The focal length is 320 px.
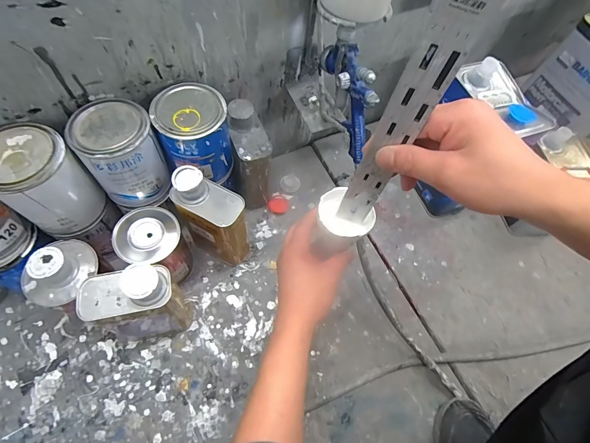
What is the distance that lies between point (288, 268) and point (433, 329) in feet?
1.344

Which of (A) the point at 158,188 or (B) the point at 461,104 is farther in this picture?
(A) the point at 158,188

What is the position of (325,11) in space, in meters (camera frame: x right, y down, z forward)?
(0.037, -0.255, 0.396)

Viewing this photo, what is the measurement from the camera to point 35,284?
0.458m

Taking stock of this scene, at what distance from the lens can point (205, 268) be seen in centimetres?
64.4

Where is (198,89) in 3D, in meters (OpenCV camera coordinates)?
(-0.147, -0.200, 0.493)

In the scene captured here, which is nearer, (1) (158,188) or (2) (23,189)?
(2) (23,189)

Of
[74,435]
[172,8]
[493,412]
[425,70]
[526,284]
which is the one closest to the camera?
[425,70]

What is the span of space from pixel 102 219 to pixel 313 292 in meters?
0.397

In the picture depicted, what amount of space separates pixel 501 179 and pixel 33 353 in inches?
28.17

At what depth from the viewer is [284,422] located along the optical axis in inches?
11.39

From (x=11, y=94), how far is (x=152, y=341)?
42.2 cm

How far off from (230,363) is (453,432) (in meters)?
0.381

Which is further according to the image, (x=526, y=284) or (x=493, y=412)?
(x=526, y=284)

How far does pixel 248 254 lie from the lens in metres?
0.662

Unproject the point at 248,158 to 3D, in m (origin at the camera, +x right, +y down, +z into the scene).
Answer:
(-0.079, -0.108, 0.556)

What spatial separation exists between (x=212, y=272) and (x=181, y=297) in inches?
3.28

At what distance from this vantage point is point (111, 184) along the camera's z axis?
1.574 feet

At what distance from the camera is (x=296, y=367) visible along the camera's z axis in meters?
0.315

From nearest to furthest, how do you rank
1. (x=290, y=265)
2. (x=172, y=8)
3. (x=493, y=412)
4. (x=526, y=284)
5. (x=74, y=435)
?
(x=290, y=265), (x=172, y=8), (x=74, y=435), (x=493, y=412), (x=526, y=284)

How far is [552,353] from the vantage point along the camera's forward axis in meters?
0.626

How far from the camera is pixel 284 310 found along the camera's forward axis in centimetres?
34.9

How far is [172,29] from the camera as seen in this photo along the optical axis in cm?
44.0
